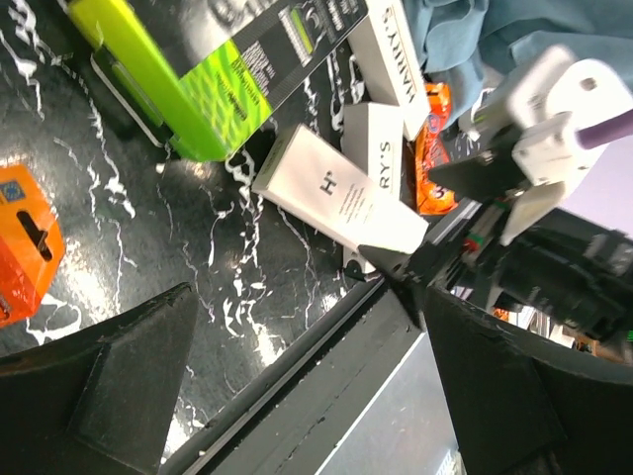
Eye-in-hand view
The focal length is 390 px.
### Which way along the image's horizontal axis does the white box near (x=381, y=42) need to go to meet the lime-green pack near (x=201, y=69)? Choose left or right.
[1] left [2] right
[1]

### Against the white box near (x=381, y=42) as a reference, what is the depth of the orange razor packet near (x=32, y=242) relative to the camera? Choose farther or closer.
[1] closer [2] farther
[1]

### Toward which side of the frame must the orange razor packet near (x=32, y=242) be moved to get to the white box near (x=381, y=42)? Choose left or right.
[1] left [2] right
[2]

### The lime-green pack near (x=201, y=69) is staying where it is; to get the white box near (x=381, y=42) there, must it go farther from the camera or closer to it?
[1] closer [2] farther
[1]

